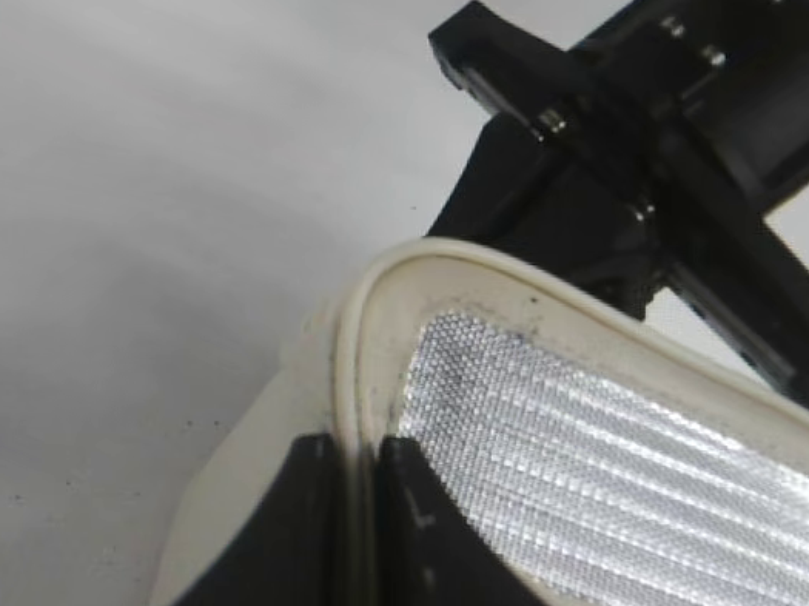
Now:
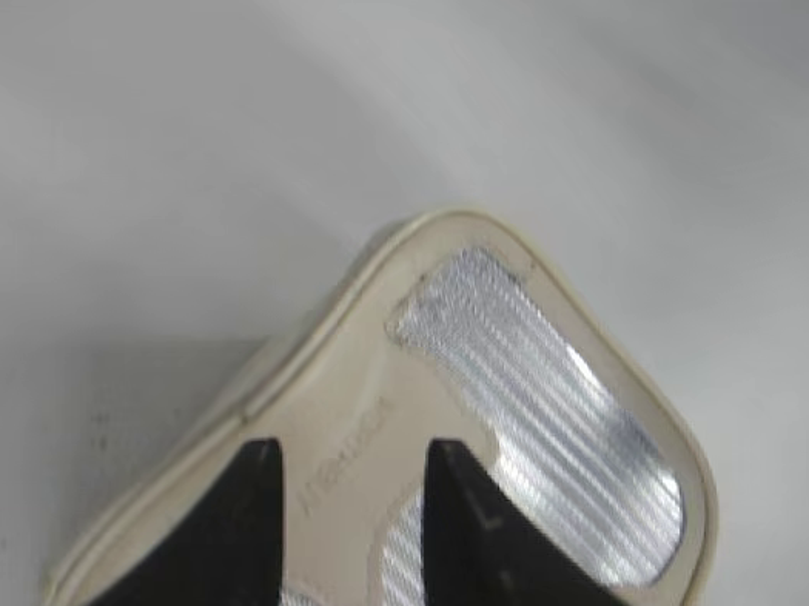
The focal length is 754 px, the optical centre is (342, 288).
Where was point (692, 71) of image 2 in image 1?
out of view
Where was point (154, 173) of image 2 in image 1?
out of view
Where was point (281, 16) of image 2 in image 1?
[68, 32]
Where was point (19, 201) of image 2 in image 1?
out of view
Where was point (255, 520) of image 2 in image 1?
on the gripper
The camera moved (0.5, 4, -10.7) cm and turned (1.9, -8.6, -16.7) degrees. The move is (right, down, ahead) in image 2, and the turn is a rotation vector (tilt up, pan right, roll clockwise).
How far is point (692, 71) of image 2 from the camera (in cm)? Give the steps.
In image 1: out of view, so can't triangulate
Estimated depth ≈ 44.4 cm
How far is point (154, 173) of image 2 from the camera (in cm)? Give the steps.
In image 1: out of view, so can't triangulate
Estimated depth ≈ 34.3 cm
